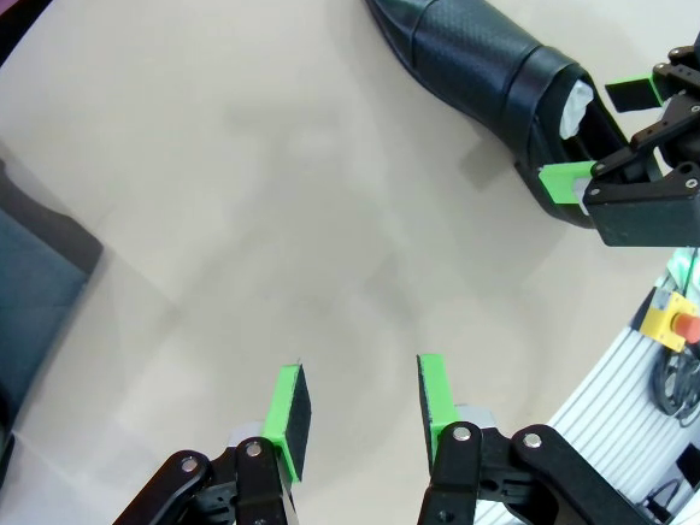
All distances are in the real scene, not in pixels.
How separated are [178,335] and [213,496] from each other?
9.80 inches

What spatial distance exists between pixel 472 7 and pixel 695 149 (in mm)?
187

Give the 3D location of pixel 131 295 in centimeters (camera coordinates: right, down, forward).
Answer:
(-16.8, 2.5, 30.8)

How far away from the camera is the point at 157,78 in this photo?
0.284m

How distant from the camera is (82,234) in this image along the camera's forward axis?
0.289m

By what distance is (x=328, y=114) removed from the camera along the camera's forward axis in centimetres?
30.9

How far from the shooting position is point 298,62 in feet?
0.978

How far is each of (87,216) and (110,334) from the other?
0.311 feet

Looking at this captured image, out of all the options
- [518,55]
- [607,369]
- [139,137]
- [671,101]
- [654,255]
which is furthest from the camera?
[607,369]

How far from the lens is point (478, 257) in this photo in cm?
34.5

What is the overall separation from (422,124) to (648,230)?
0.639ft

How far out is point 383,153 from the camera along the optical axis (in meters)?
0.320

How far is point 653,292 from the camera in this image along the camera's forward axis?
52.6 cm

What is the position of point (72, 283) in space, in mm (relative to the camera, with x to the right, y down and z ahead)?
(-176, 13, 239)

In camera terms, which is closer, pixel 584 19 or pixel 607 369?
pixel 584 19

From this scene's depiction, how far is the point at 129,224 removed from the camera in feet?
0.982

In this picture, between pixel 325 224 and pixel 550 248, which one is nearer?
pixel 325 224

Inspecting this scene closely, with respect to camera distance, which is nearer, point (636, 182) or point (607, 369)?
point (636, 182)

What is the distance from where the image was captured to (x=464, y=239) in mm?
340

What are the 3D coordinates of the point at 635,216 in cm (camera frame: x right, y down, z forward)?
(12.9, -2.1, 16.8)

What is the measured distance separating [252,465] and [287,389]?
0.112 ft

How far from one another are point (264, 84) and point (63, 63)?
169mm

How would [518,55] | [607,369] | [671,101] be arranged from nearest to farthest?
[671,101] < [518,55] < [607,369]
